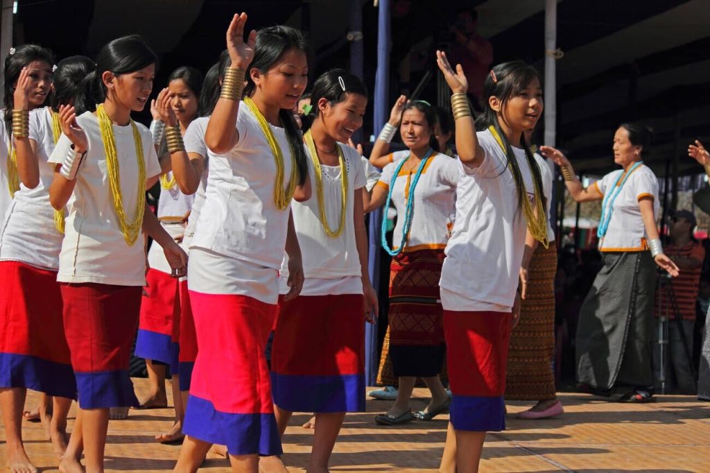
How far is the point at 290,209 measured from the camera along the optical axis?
21.3 feet

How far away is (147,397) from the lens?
1074 cm

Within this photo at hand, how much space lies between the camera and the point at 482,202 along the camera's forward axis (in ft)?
23.2

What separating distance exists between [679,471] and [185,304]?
2.34 meters

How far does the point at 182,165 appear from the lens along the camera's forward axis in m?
6.74

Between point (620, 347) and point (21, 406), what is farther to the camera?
point (620, 347)

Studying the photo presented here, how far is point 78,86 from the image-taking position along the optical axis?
7.61 meters

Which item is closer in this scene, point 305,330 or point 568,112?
point 305,330

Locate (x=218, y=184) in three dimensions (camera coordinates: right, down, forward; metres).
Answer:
(-0.45, -0.17, 6.11)

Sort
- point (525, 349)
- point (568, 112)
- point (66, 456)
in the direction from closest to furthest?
point (66, 456)
point (525, 349)
point (568, 112)

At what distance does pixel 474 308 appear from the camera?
22.9 ft

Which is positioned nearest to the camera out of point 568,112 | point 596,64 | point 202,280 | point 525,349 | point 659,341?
point 202,280

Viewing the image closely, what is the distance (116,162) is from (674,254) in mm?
9357

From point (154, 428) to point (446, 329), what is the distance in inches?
111

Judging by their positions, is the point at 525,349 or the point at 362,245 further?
the point at 525,349

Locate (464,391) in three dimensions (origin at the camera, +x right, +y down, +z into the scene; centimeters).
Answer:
(41, 58, 699)

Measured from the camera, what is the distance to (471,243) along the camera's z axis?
278 inches

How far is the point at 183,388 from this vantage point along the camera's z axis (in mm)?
8076

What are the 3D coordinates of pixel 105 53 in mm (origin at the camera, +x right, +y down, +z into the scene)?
(-929, -679, 6982)

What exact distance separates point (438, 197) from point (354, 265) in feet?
10.1

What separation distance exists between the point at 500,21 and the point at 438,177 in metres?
6.73

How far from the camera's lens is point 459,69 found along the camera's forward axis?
6759 millimetres

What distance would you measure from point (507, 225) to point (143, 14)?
9135 millimetres
